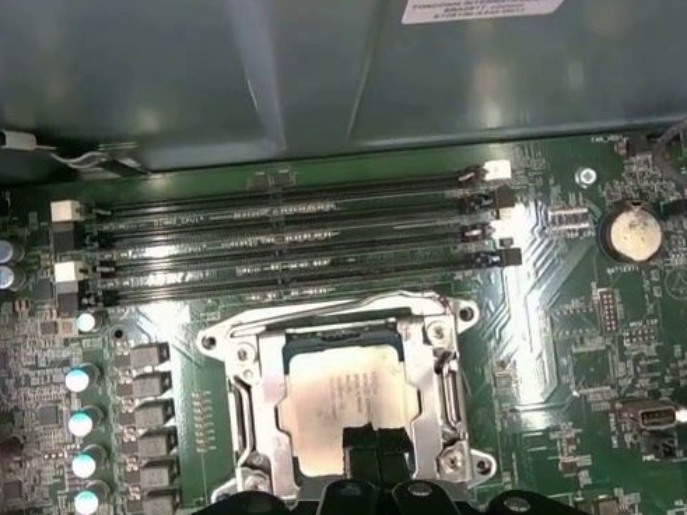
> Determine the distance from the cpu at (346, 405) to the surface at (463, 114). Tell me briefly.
Just about 10.7 centimetres.
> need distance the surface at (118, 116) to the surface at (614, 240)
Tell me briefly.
approx 17.7 centimetres
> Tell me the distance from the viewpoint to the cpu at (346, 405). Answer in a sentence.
Its depth is about 19.7 centimetres.
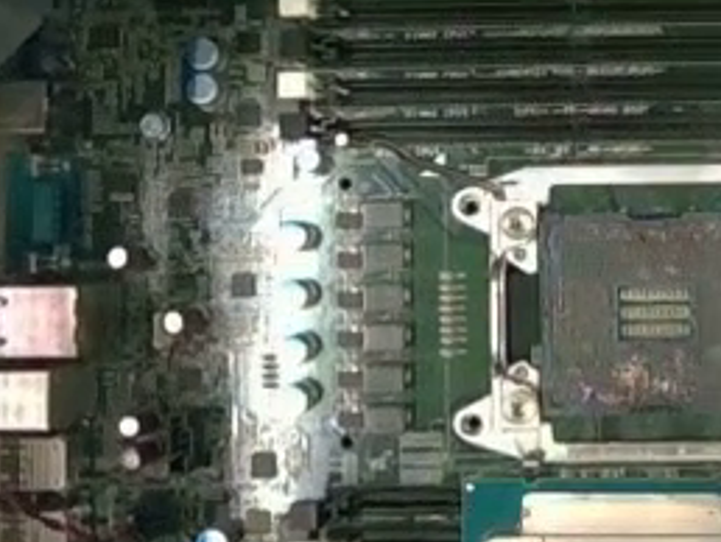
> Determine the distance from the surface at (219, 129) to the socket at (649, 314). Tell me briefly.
Just about 12.2 centimetres.
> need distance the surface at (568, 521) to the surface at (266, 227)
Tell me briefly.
approx 16.3 centimetres
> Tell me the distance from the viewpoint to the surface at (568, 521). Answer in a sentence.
Its depth is about 14.9 centimetres.
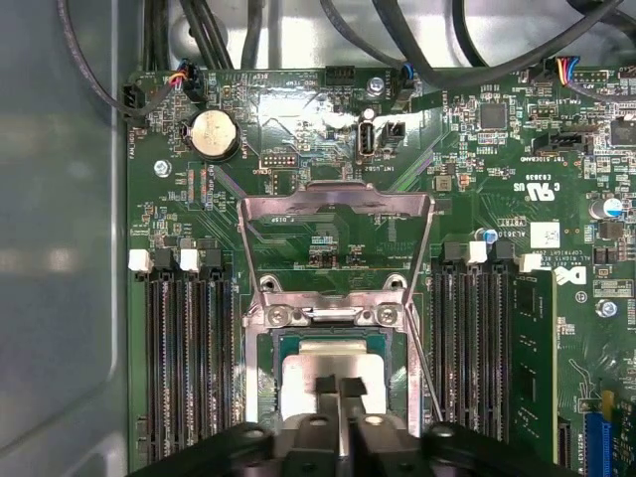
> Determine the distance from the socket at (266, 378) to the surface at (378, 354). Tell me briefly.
Just about 5.0 centimetres.
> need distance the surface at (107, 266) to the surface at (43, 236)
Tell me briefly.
approx 4.0 centimetres
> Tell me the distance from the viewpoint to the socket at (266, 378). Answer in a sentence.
Its depth is about 17.2 centimetres.
